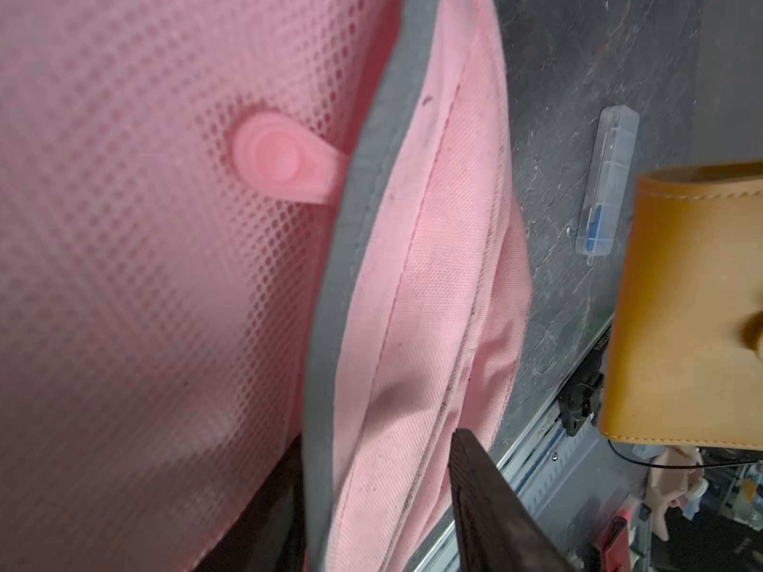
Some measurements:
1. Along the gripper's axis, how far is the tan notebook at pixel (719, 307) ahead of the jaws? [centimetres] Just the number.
2
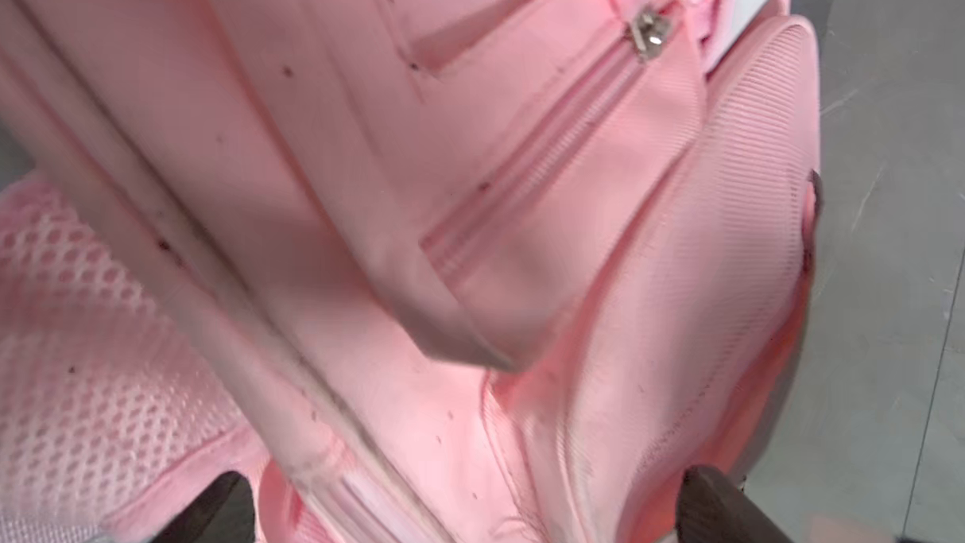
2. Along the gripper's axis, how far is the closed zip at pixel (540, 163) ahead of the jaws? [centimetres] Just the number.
4
